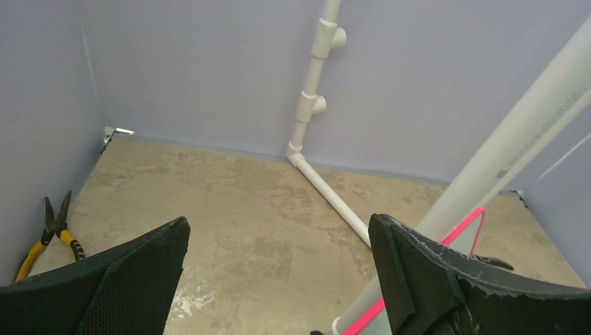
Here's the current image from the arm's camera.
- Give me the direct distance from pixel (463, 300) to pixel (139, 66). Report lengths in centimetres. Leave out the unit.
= 66.2
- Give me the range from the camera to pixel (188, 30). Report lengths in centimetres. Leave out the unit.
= 54.0
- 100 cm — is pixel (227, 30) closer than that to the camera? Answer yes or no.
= yes
